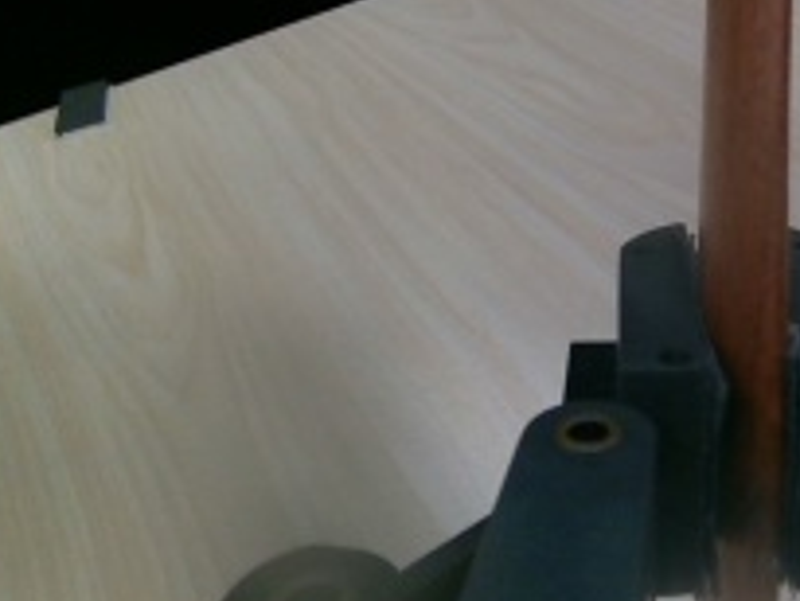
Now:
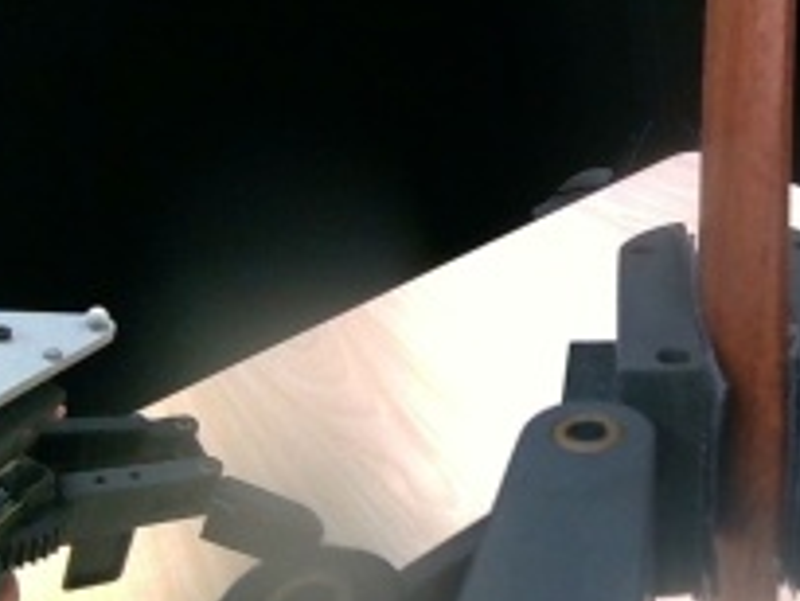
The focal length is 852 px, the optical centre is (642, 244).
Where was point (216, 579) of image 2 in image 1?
[352, 175]
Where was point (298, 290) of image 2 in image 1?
hidden
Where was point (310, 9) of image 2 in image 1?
out of view
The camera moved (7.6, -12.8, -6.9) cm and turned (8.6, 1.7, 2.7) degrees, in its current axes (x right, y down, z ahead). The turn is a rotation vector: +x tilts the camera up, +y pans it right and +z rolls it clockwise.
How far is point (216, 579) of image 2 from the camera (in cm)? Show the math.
Same point in image 1: (352, 175)
Lens distortion: small
With the camera's turn undone = (352, 175) rotated by (-8.6, -1.7, -2.7) degrees = (323, 318)
Shift in y = 318 - 579 = -261 px
Pixels from centre = 318 - 244 = 74 px
Depth = (focal length * move down - pixels from centre * move ahead) / shift = (852 * (-12.8) - 74 * (-6.9)) / (-261) = (-10905.6 - (-510.6)) / (-261) = -10395 / (-261) = 39.8 cm
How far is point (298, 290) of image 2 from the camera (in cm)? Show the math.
Same point in image 1: hidden, so can't triangulate
Depth ~ 97.3 cm
